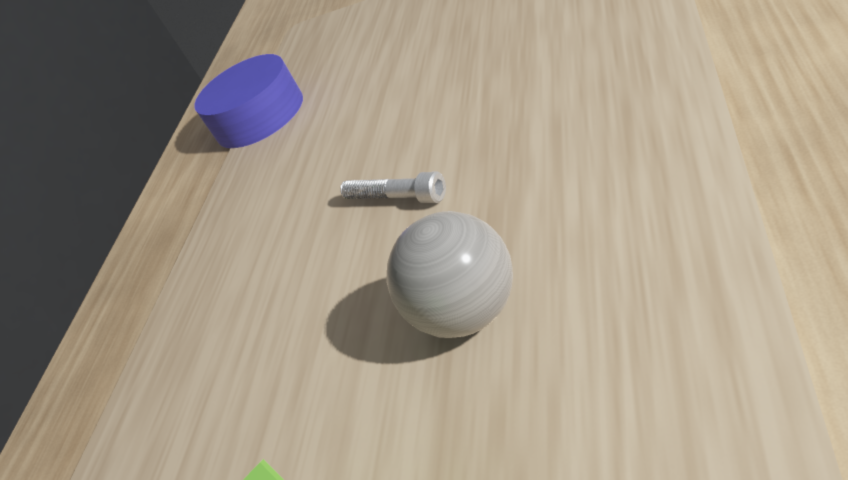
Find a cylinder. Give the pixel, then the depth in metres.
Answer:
[249, 101], 0.383 metres

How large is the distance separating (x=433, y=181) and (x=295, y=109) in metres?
0.141

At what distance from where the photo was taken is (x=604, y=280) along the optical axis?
23.7cm

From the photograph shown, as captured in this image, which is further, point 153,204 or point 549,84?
point 153,204

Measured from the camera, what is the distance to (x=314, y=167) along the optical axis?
14.01 inches

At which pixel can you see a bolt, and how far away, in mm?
(409, 188), 298 mm

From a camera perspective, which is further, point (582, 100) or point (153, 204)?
point (153, 204)

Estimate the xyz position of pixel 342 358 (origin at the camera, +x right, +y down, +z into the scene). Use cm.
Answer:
(-2.8, 4.1, 25.8)

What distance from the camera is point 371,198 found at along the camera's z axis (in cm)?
31.3

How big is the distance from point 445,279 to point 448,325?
1.5 centimetres

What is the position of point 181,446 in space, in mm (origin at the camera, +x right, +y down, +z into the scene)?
(-83, 71, 257)

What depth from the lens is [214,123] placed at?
393 mm

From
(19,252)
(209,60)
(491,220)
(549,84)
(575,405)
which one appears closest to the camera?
(575,405)

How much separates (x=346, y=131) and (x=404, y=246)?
15.6 centimetres

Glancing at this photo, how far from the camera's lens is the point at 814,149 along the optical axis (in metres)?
0.246

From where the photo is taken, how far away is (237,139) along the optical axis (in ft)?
1.300

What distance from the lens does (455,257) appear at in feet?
0.715

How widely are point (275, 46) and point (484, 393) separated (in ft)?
1.102

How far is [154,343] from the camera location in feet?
1.001
